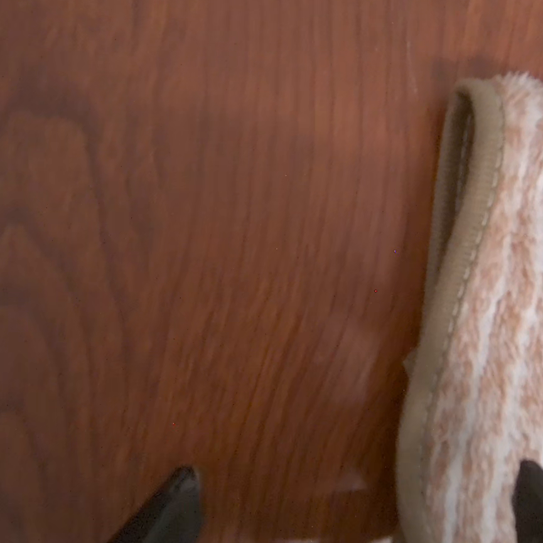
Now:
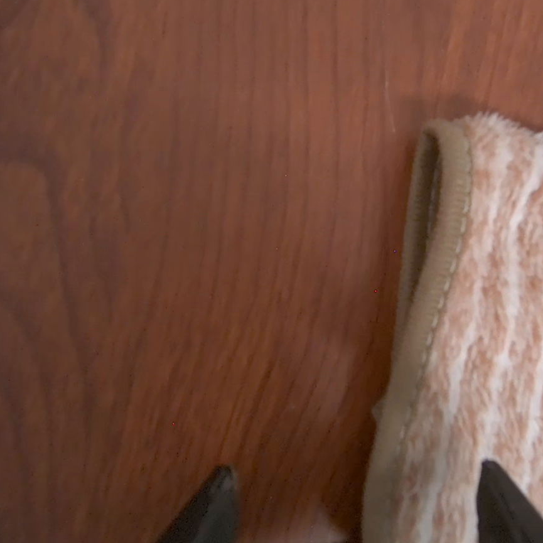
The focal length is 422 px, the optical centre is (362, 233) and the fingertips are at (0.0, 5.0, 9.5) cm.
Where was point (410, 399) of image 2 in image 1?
[442, 349]
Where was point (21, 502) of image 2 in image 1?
[64, 444]
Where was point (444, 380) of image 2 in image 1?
[474, 332]
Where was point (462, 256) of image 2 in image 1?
[493, 210]
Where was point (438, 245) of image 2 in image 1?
[471, 197]
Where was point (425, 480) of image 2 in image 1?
[455, 428]
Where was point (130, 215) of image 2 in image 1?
[163, 170]
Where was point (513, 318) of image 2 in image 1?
[540, 275]
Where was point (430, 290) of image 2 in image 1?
[463, 242]
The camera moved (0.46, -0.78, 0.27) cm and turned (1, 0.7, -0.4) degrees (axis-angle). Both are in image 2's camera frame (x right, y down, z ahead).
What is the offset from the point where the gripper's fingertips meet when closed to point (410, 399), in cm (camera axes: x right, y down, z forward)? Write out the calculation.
In image 1: (442, 349)
Lens distortion: small, but non-square pixels can throw off triangulation
Depth ≈ 9.6 cm
Right of the camera ≈ 1.1 cm
Down from the camera ≈ 3.5 cm
Offset = (right, down, depth) - fingertips = (1.1, 3.5, 9.6) - (0.0, 5.0, 9.5) = (1.1, -1.5, 0.1) cm
Between the fingers? maybe
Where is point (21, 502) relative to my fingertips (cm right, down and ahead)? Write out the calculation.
In image 1: (64, 444)
Lens distortion: small
Without the rotation = (64, 444) rotated by (-1, -0.7, 0.4) degrees = (52, 453)
Parallax in y = 453 - 502 = -49 px
Pixels from centre = 453 - 233 = 220 px
Depth = (focal length · move down - pixels from centre · move ahead) / parallax = (422 · (-0.78) - 220 · 0.27) / (-49) = (-329.16 - 59.4) / (-49) = -388.56 / (-49) = 7.9 cm
Right of the camera ≈ -6.4 cm
Down from the camera ≈ 4.7 cm
Offset = (right, down, depth) - fingertips = (-6.4, 4.7, 7.9) - (0.0, 5.0, 9.5) = (-6.4, -0.3, -1.6) cm
Between the fingers? no
